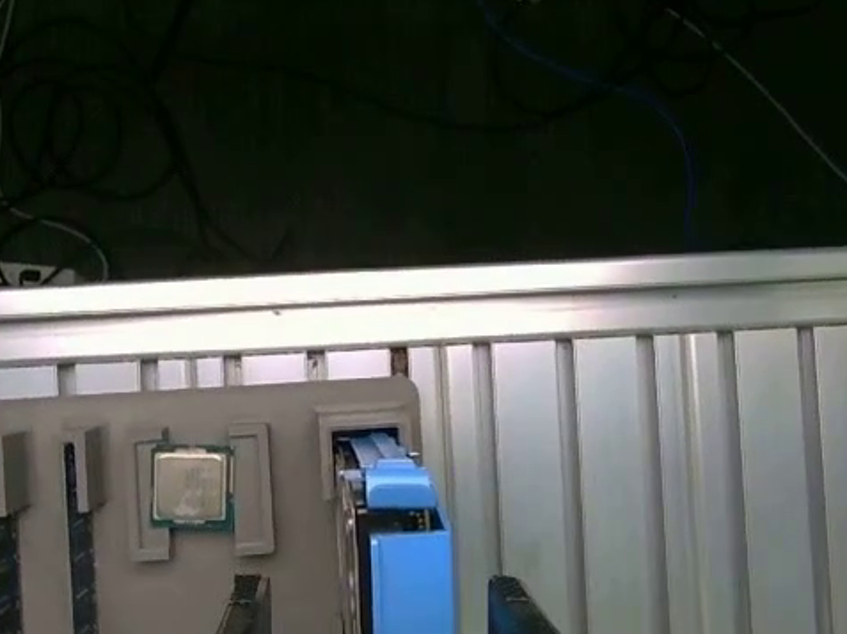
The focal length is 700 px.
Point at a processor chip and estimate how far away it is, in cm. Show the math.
Location: (190, 491)
Edges: (190, 446), (190, 526)
Apparent span = 526 − 446 = 80 px
Physical span ≈ 3.6 cm
Distance = focal length × physical span ÷ apparent span = 700 × 3.6 ÷ 80 = 31.5 cm
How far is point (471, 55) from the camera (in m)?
1.189
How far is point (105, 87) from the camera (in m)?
1.181
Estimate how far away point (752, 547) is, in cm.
33.8
